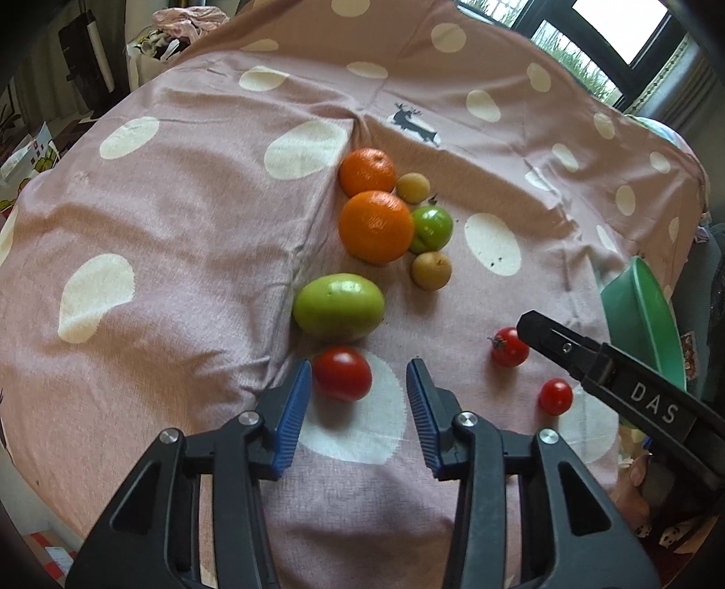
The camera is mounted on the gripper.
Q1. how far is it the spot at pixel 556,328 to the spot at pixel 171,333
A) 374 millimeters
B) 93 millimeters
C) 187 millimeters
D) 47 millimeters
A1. C

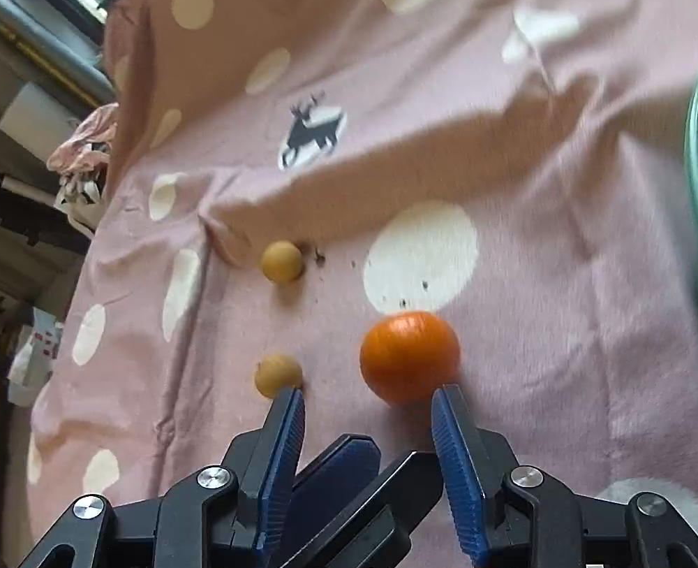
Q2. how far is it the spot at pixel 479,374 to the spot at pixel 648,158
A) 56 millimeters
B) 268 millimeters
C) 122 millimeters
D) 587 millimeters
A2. C

